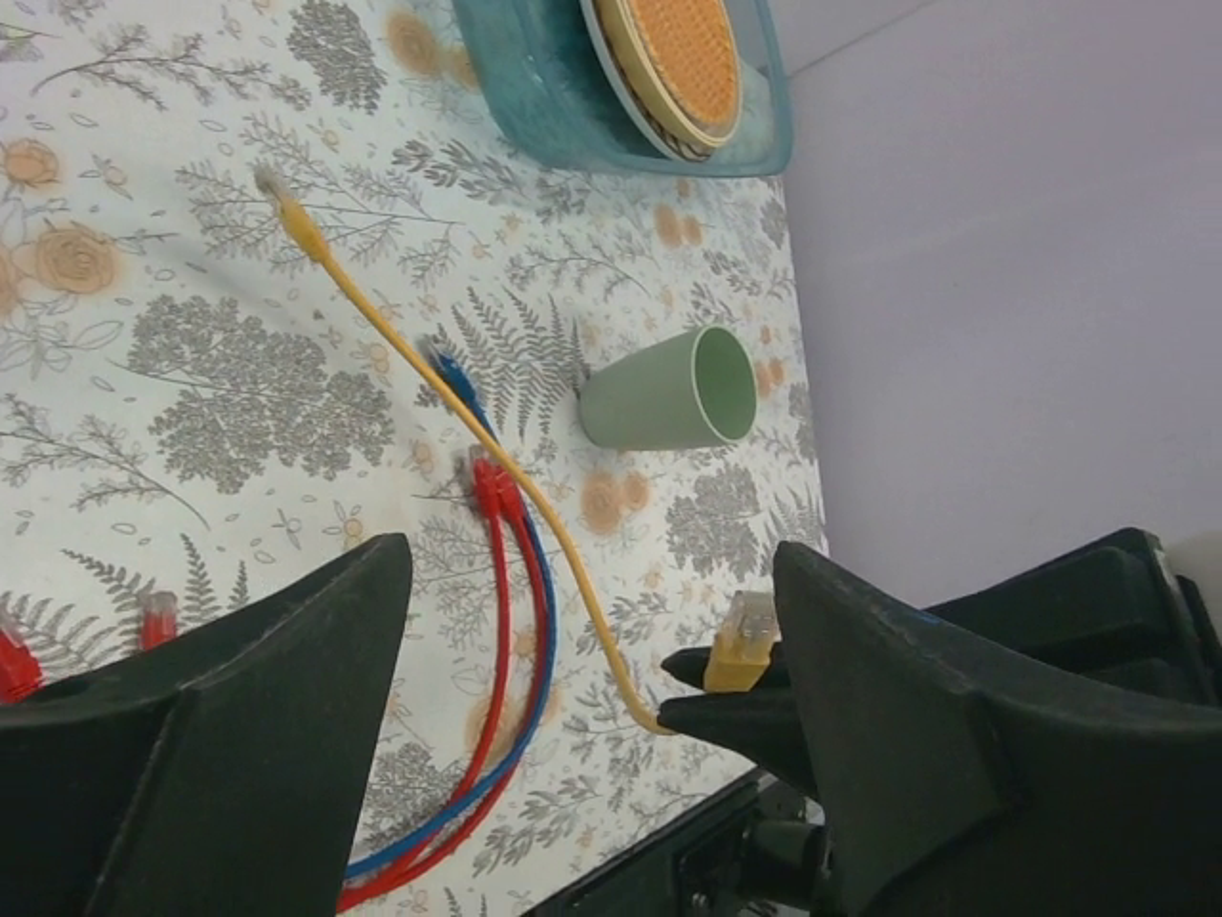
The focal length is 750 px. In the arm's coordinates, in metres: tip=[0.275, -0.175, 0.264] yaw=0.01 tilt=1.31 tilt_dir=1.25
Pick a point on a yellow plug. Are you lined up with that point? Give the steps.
Yellow plug: at (739, 658)
Going straight down, the gripper lands at: (125, 611)
Gap right in the image ≈ 0.061 m
Gap up in the image ≈ -0.019 m
Image right, in the arm's axes = (cos(yaw), sin(yaw)) = (cos(0.01), sin(0.01)) = (1.000, 0.010)
Image up, in the arm's axes = (-sin(yaw), cos(yaw)) = (-0.010, 1.000)
Move = gap right × image right + gap up × image up = 0.061 × (1.000, 0.010) + (-0.019) × (-0.010, 1.000) = (0.061, -0.018) m
Goal = tip + move = (0.275, -0.175) + (0.061, -0.018) = (0.336, -0.193) m
Length of the move = √(0.061² + (-0.018)²) = 0.064 m
Lined up (within 0.02 m)? 0.064 ≥ 0.02, so no
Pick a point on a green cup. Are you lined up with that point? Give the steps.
Green cup: at (680, 392)
Going straight down, the gripper lands at: (125, 611)
Gap right in the image ≈ 0.244 m
Gap up in the image ≈ 0.142 m
Image right, in the arm's axes = (cos(yaw), sin(yaw)) = (cos(0.01), sin(0.01)) = (1.000, 0.010)
Image up, in the arm's axes = (-sin(yaw), cos(yaw)) = (-0.010, 1.000)
Move = gap right × image right + gap up × image up = 0.244 × (1.000, 0.010) + 0.142 × (-0.010, 1.000) = (0.243, 0.144) m
Goal = tip + move = (0.275, -0.175) + (0.243, 0.144) = (0.518, -0.031) m
Length of the move = √(0.243² + 0.144²) = 0.282 m
Lined up (within 0.02 m)? 0.282 ≥ 0.02, so no
